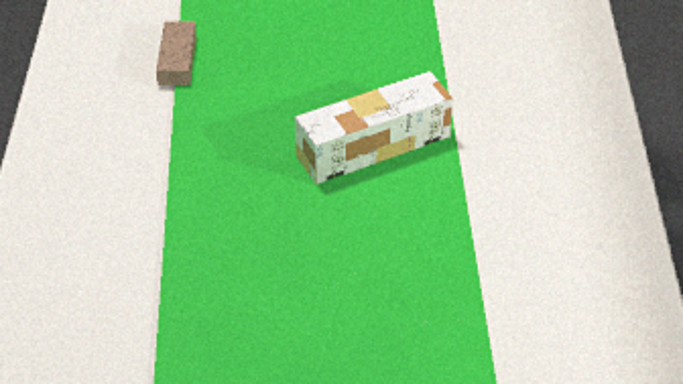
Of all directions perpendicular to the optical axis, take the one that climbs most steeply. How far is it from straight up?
Roughly 46°.

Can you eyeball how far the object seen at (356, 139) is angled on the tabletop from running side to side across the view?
Roughly 27°.

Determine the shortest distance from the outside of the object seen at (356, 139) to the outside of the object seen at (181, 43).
Roughly 12.3 centimeters.

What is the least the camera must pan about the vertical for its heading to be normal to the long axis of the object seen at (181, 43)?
Roughly 90°.

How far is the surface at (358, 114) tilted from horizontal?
Roughly 0°.

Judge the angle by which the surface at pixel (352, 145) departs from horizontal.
Roughly 89°.

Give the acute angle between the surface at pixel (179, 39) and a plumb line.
Roughly 89°.

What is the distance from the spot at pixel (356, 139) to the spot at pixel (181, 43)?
Roughly 19.9 centimeters.

